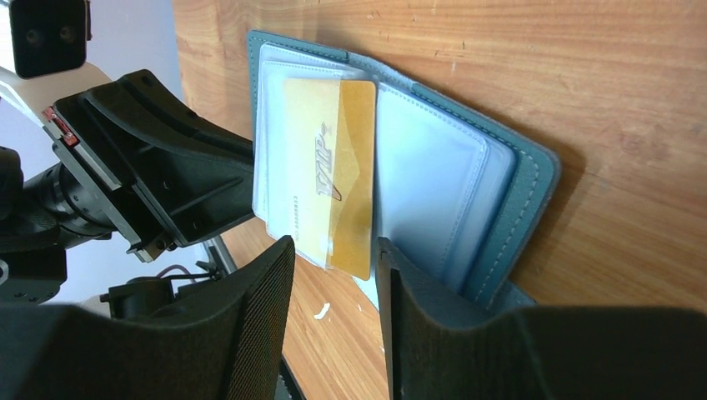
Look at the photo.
[request] In this image, how far are the gripper's fingertips from the wallet?
[A] 8.2 in
[B] 4.5 in
[C] 1.4 in
[D] 2.5 in
[reply] D
[request] From the tips of the fingers, how far forward along the approach axis is the yellow card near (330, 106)?
[A] 1.6 in
[B] 1.0 in
[C] 0.7 in
[reply] A
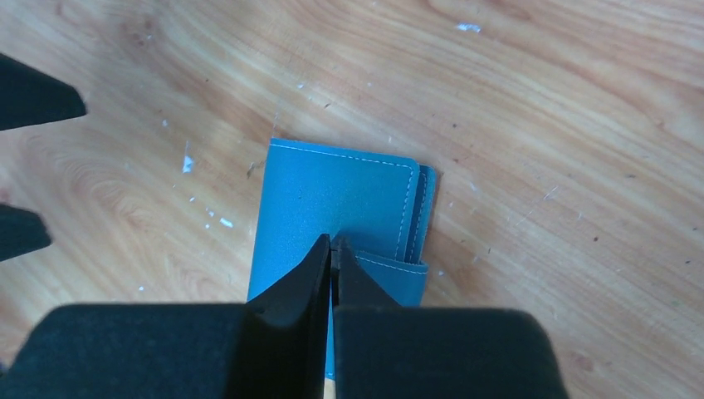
[request] In this image, how far are the gripper's fingertips from the card holder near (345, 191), in inches?
[reply] 0.9 in.
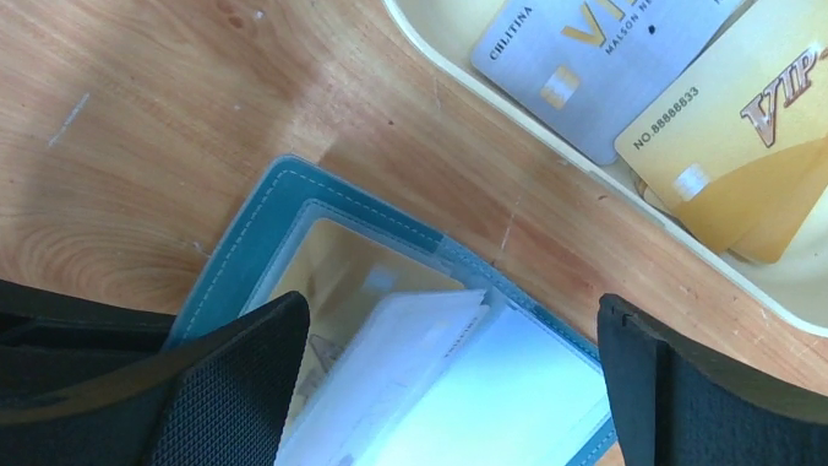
[request] In this image, how far are the gripper's fingertips from the silver card near (616, 10)?
[A] 1.2 in
[B] 3.9 in
[C] 2.2 in
[D] 6.9 in
[reply] B
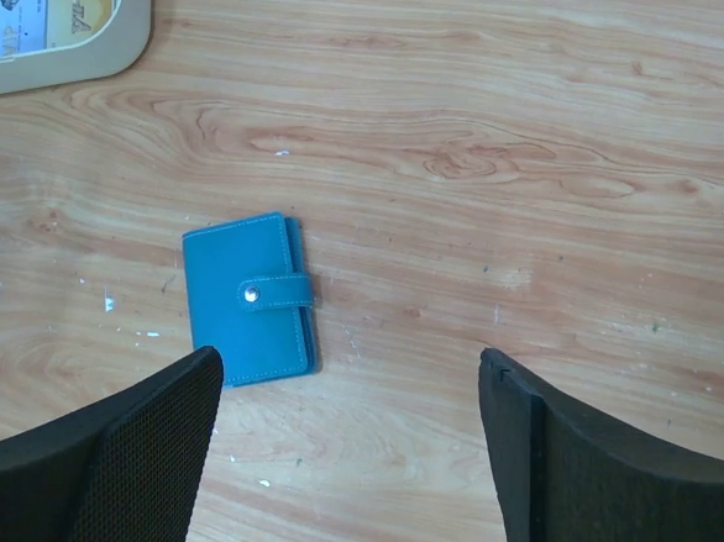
[request] In this image, how far are the gripper's fingertips from the teal-blue bifold card holder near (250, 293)?
[A] 7.7 in
[B] 4.0 in
[reply] A
